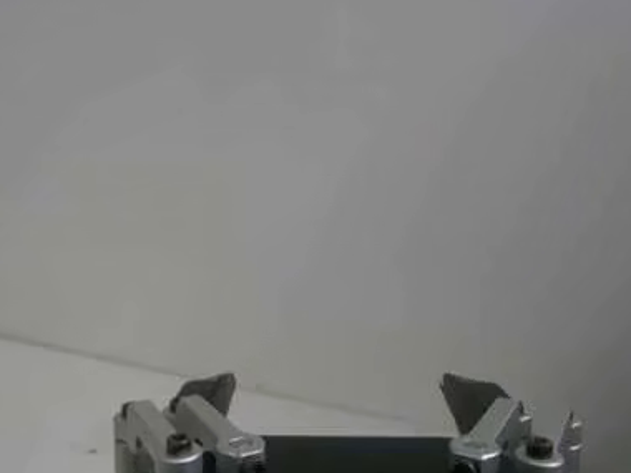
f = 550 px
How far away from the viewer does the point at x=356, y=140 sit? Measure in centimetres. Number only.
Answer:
48.4
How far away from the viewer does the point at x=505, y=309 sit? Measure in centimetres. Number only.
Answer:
48.9
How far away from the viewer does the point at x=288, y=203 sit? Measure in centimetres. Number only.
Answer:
49.9
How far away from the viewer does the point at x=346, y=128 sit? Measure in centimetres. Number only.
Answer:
48.3
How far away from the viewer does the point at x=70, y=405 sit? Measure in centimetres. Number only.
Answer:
44.7
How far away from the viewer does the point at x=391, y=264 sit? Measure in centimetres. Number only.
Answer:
49.6
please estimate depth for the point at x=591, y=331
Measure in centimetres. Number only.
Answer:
48.2
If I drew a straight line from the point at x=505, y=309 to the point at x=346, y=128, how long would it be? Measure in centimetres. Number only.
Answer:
21.6
